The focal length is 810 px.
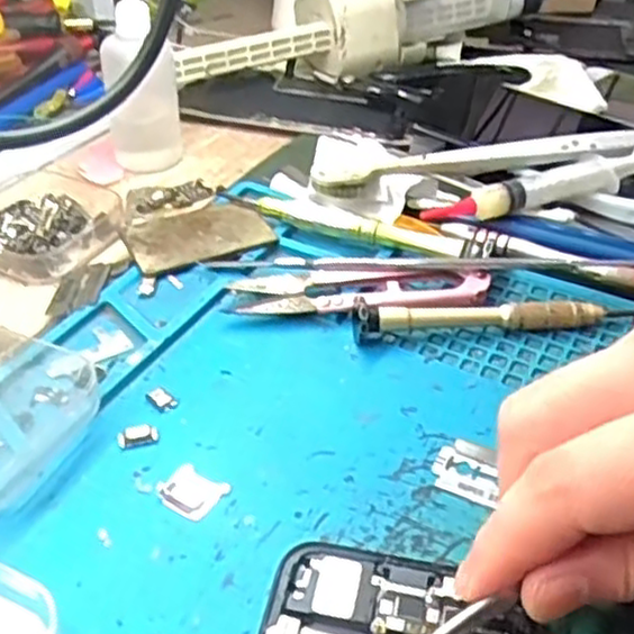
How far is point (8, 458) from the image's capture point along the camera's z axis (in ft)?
0.83

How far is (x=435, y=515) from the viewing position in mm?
243

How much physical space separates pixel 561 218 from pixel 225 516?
0.20 m

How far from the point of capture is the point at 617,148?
15.32 inches

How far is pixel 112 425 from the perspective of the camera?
267 millimetres

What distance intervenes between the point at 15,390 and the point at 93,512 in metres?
0.06

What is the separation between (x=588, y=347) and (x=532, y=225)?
71 millimetres

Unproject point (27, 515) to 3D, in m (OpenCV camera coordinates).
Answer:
(-0.086, 0.059, 0.240)

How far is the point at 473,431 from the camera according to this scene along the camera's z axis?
27.0cm

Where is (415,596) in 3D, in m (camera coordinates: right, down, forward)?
(0.026, 0.075, 0.217)

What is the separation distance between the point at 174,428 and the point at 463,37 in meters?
0.36

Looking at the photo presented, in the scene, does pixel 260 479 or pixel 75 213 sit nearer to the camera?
pixel 260 479

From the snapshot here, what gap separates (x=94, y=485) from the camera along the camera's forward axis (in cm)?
25.0

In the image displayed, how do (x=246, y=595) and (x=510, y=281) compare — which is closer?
(x=246, y=595)

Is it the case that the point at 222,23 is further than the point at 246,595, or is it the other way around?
the point at 222,23

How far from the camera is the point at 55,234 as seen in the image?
1.134 ft

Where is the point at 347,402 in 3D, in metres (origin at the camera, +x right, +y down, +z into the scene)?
(0.011, 0.029, 0.278)

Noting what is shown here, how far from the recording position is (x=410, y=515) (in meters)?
0.24

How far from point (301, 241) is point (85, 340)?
0.10 m

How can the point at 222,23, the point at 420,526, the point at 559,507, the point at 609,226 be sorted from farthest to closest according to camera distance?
the point at 222,23 → the point at 609,226 → the point at 420,526 → the point at 559,507

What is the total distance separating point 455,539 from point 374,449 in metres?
0.04

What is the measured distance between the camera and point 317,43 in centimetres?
47.7

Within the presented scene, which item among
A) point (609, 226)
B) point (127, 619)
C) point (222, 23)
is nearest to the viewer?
point (127, 619)
